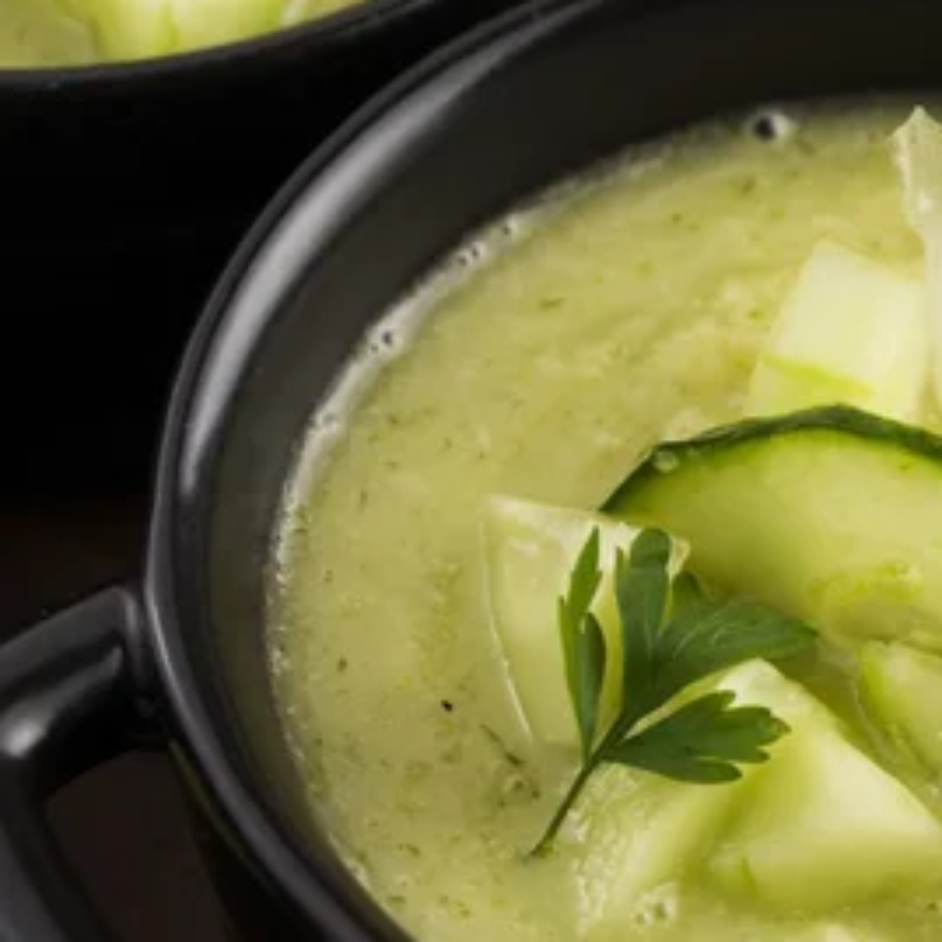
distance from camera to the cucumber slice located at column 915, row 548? 14.6 inches
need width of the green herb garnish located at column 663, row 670 0.8 inches
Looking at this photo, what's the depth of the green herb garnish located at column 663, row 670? 14.3 inches
